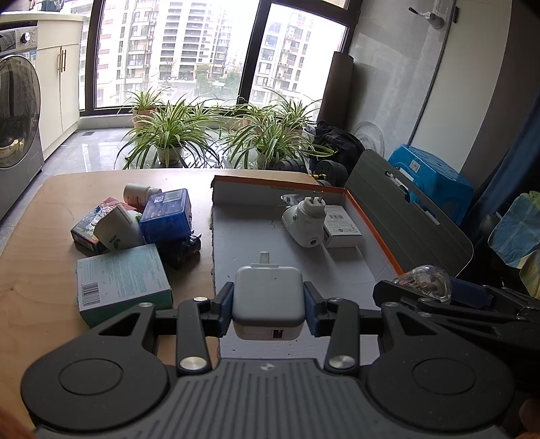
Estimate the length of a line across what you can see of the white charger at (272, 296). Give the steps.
Physical size: about 3.7 cm
Opposite edges: (233, 296), (303, 296)
Apparent size = 303 - 233 = 70 px
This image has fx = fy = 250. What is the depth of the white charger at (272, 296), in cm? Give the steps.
Depth = focal length * physical size / apparent size = 250 * 3.7 / 70 = 13.2 cm
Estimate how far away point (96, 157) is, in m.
1.17
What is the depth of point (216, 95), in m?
1.66
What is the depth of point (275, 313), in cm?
12.1
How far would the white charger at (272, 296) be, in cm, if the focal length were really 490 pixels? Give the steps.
Depth = focal length * physical size / apparent size = 490 * 3.7 / 70 = 25.9 cm
